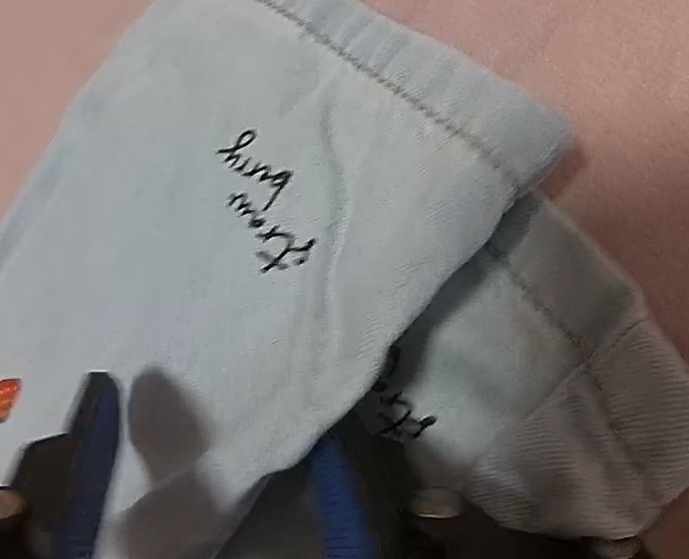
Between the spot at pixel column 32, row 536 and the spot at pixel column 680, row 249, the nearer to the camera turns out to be the spot at pixel column 32, row 536.
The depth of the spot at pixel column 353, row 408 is 10.3 centimeters.
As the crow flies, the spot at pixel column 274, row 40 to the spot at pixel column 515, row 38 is 5.9 centimeters.
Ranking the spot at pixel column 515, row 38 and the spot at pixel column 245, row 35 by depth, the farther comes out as the spot at pixel column 245, row 35.
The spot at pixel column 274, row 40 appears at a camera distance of 13.6 centimeters.
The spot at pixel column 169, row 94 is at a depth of 15.5 centimeters.
